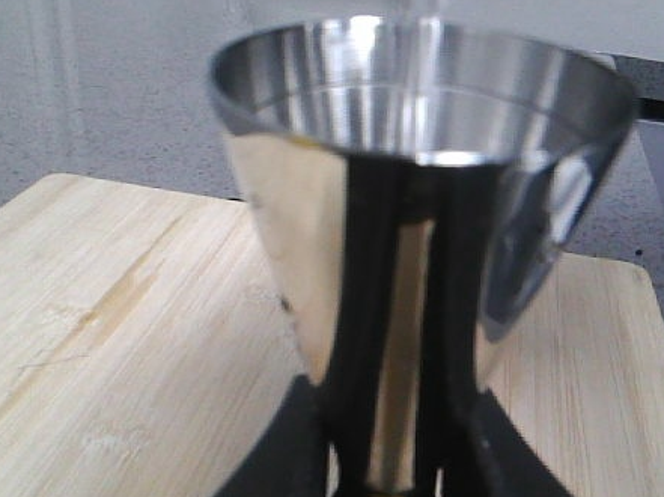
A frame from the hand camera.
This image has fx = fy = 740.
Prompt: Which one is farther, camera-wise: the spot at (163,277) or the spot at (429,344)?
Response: spot at (163,277)

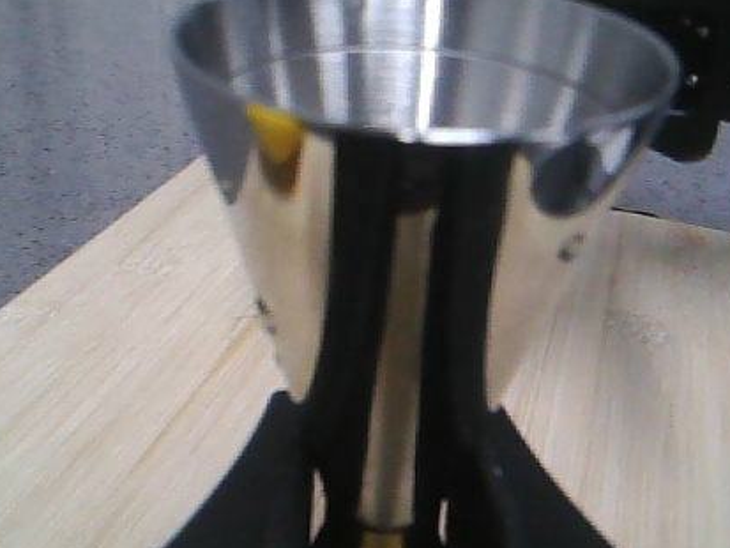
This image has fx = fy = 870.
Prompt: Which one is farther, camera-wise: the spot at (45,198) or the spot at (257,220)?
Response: spot at (45,198)

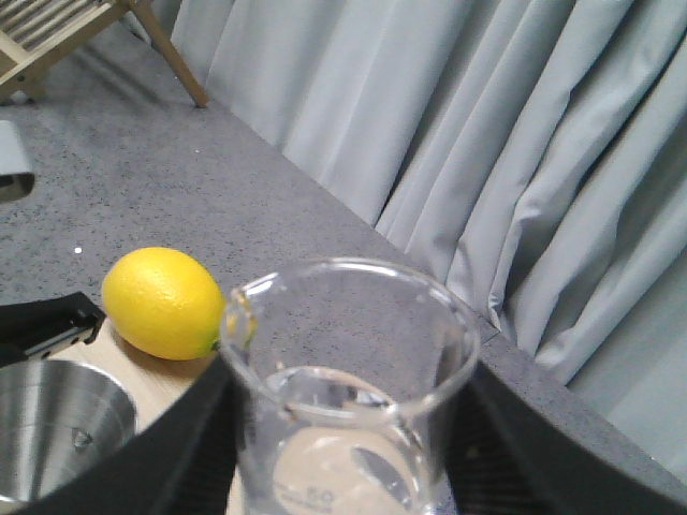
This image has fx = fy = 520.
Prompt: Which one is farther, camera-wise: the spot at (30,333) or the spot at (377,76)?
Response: spot at (377,76)

